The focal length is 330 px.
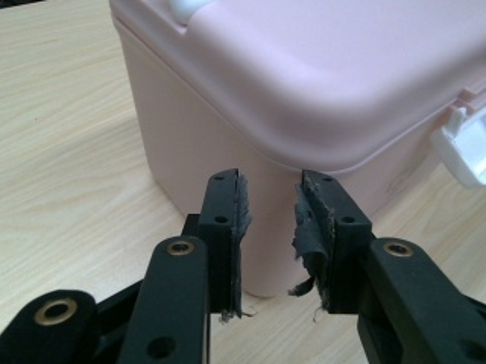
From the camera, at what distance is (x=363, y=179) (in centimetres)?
13.2

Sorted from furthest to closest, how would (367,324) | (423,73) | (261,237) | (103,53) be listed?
(103,53) > (261,237) > (423,73) > (367,324)

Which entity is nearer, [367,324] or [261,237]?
[367,324]

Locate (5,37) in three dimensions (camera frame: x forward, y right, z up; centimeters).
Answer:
(38.0, -27.6, 16.9)

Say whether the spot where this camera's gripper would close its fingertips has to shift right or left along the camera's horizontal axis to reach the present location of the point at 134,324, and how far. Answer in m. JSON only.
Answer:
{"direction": "left", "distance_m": 0.027}

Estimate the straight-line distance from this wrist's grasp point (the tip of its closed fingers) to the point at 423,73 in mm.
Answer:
71

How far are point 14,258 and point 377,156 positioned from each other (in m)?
0.22

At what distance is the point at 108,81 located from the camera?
1.117 feet

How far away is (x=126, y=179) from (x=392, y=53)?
20.8 centimetres

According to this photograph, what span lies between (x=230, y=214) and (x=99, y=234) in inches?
6.94

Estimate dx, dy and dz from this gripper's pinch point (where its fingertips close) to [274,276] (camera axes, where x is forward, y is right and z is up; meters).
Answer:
(0.064, 0.007, -0.044)

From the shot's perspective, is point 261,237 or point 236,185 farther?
point 261,237

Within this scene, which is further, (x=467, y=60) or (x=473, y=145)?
(x=473, y=145)

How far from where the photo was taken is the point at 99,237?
0.22m

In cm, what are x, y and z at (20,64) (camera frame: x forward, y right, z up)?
(34.8, -23.7, 12.5)

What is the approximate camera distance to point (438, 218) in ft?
0.84

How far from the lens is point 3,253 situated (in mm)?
211

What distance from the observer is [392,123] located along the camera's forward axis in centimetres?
11.8

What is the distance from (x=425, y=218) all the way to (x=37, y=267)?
277mm

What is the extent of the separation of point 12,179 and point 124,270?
0.12m

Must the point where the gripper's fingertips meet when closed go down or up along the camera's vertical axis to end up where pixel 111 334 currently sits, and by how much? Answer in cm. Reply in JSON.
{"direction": "down", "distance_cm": 2.2}

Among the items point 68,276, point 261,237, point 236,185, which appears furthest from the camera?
point 68,276

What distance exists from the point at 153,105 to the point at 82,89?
192 mm

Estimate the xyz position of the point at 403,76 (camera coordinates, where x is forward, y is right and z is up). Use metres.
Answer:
(0.111, 0.054, 0.036)

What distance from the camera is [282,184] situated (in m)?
0.11

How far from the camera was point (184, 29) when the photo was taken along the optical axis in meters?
0.12

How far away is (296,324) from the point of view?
19.6cm
